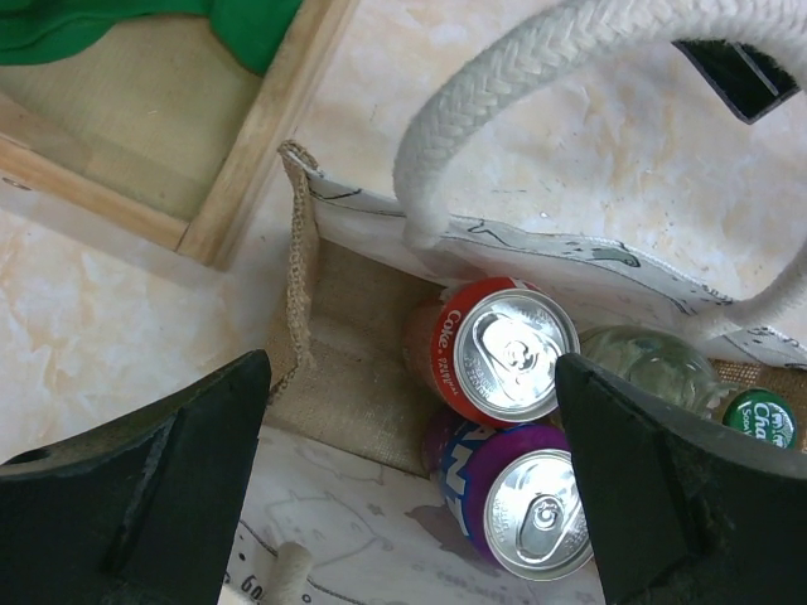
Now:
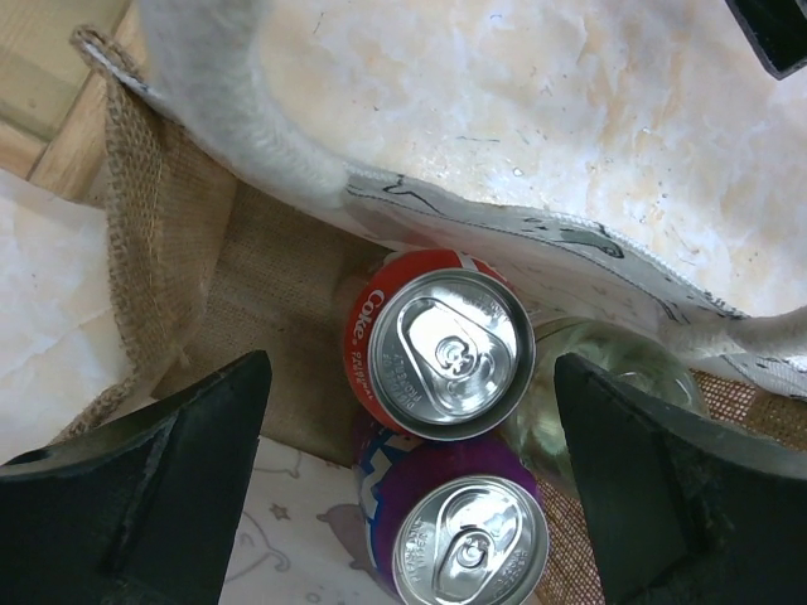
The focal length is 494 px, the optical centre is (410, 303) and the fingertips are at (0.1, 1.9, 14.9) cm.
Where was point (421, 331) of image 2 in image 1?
[491, 338]
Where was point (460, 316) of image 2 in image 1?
[520, 325]
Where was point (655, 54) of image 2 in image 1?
[648, 109]
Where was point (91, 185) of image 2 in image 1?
[218, 252]
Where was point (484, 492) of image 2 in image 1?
[550, 464]
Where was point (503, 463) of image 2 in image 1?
[562, 441]
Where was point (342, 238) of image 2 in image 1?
[404, 280]
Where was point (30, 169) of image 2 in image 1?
[178, 242]
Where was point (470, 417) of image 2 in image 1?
[535, 403]
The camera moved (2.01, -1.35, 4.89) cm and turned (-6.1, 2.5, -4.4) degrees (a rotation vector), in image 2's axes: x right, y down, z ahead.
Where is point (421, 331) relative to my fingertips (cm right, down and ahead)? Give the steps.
Same point in image 1: (491, 338)
Lens distortion: small
Without the rotation = (491, 338) rotated by (6.1, -2.5, 4.4) degrees = (468, 291)
Parallax in x = 468 - 421 = 47 px
Pixels from centre = 468 - 410 = 58 px
Depth = (focal length · move right - pixels from centre · move ahead) / parallax = (494 · 2.01 - 58 · 4.89) / 47 = (992.94 - 283.62) / 47 = 709.32 / 47 = 15.1 cm
Right of the camera = (x - centre x) · depth / focal length = (421 - 410) · 15.1 / 494 = 0.3 cm
Down from the camera = (y - centre y) · depth / focal length = (331 - 303) · 15.1 / 494 = 0.9 cm
Offset = (right, down, depth) - fingertips = (0.3, 0.9, 15.1) - (0.1, 1.9, 14.9) = (0.2, -1.0, 0.2) cm
If I closed now, would that point be between the fingertips? maybe
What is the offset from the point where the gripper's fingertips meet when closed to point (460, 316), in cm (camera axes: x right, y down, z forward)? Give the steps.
Same point in image 1: (520, 325)
Lens distortion: small
Without the rotation = (520, 325) rotated by (6.1, -2.5, 4.4) degrees = (498, 280)
Parallax in x = 498 - 460 = 38 px
Pixels from centre = 498 - 410 = 88 px
Depth = (focal length · move right - pixels from centre · move ahead) / parallax = (494 · 2.01 - 88 · 4.89) / 38 = (992.94 - 430.32) / 38 = 562.62 / 38 = 14.8 cm
Right of the camera = (x - centre x) · depth / focal length = (460 - 410) · 14.8 / 494 = 1.5 cm
Down from the camera = (y - centre y) · depth / focal length = (316 - 303) · 14.8 / 494 = 0.4 cm
Offset = (right, down, depth) - fingertips = (1.5, 0.4, 14.8) - (0.1, 1.9, 14.9) = (1.4, -1.5, -0.1) cm
If I closed now, would that point be between the fingertips? maybe
